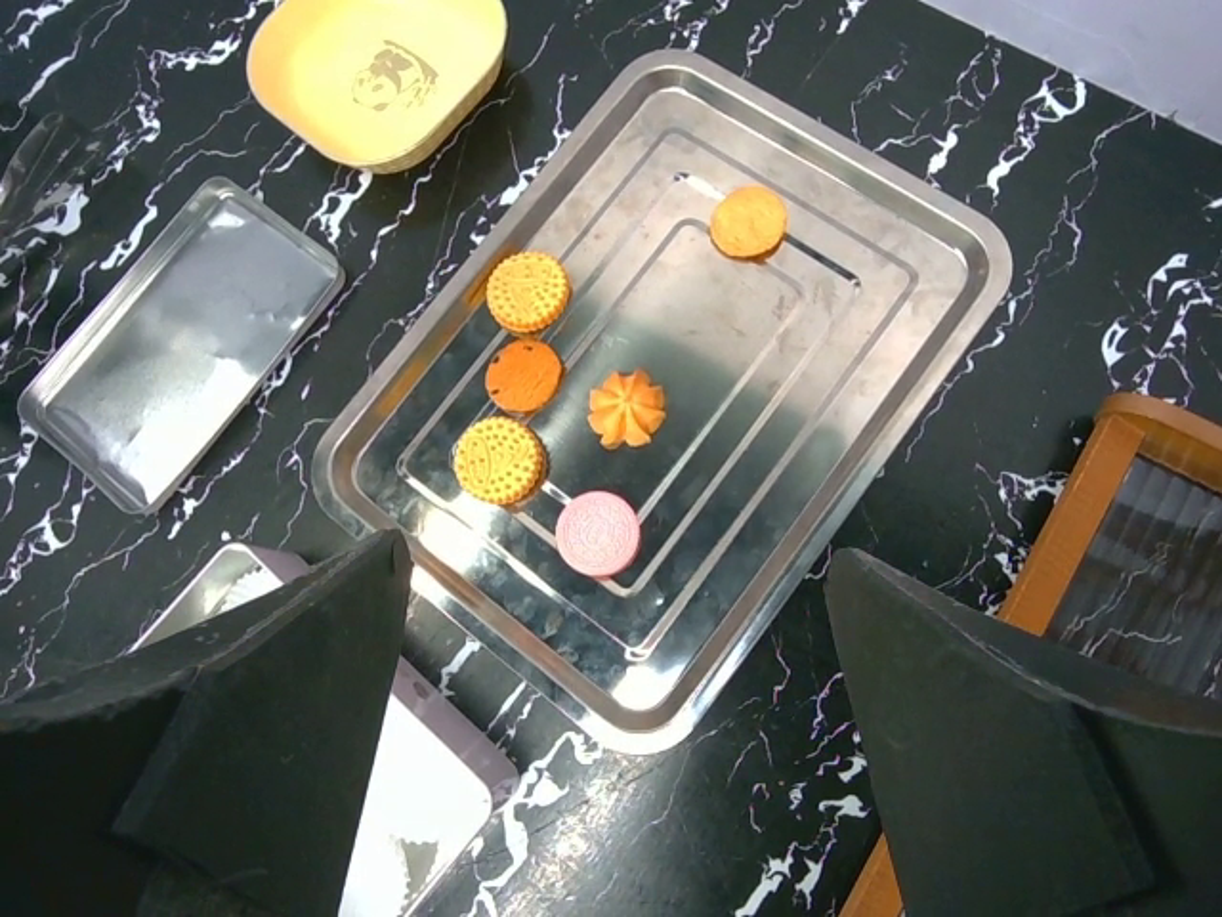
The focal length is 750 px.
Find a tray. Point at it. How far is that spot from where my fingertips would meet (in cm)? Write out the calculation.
Where the fingertips would meet: pixel (609, 564), depth ≈ 14.9 cm
Tray: pixel (799, 362), depth ≈ 41.3 cm
Forward = object depth - fingertip depth = 41.3 - 14.9 = 26.4 cm
Right of the fingertips ≈ 10.1 cm
Down from the fingertips ≈ -7.7 cm
Distance = √(forward² + right² + down²) = √(26.4² + 10.1² + (-7.7)²) = 29.3 cm
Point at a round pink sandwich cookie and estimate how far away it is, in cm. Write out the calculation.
Location: (596, 530)
Edge pixels: (568, 504), (629, 565)
Apparent size = √((629 - 568)² + (565 - 504)²) = 86 px
Actual size ≈ 4.6 cm
Depth = focal length × actual size / apparent size = 750 × 4.6 / 86 = 40.1 cm
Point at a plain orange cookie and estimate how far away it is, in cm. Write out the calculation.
Location: (749, 228)
Edge pixels: (711, 222), (785, 222)
Apparent size = 785 - 711 = 74 px
Actual size ≈ 4.2 cm
Depth = focal length × actual size / apparent size = 750 × 4.2 / 74 = 42.6 cm
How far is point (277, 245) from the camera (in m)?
0.464
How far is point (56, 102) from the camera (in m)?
0.509
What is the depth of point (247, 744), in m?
0.087
